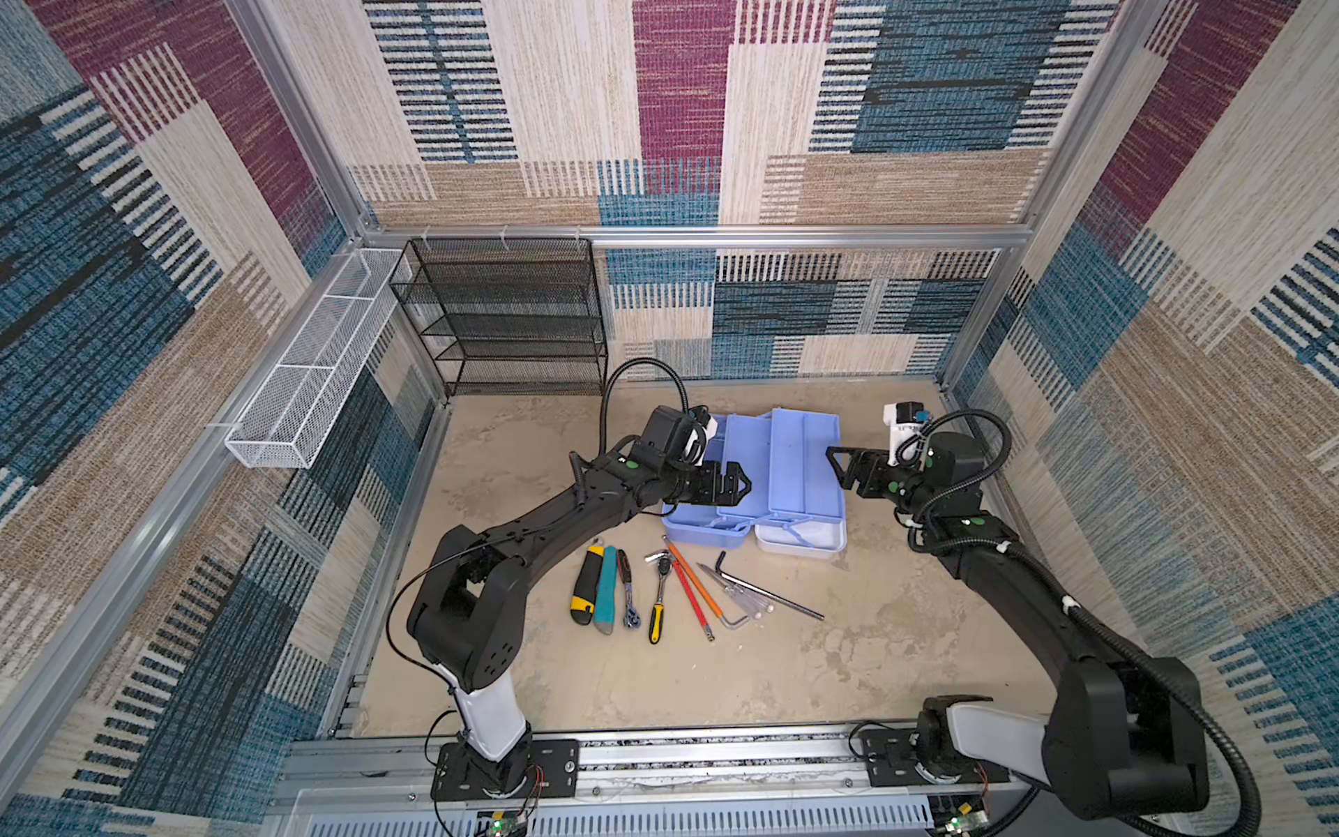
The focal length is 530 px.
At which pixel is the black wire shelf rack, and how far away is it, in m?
(499, 315), 1.124 m
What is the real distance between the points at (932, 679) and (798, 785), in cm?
26.9
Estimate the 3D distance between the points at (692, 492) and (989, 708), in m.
0.443
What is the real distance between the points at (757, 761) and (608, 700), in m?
0.235
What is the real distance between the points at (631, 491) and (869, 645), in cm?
51.6
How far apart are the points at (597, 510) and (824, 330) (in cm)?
78.9
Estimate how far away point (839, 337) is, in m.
1.196
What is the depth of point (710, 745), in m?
0.786
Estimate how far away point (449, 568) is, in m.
0.476
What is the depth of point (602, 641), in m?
0.859
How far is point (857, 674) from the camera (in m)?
0.830
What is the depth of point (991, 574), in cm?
55.9
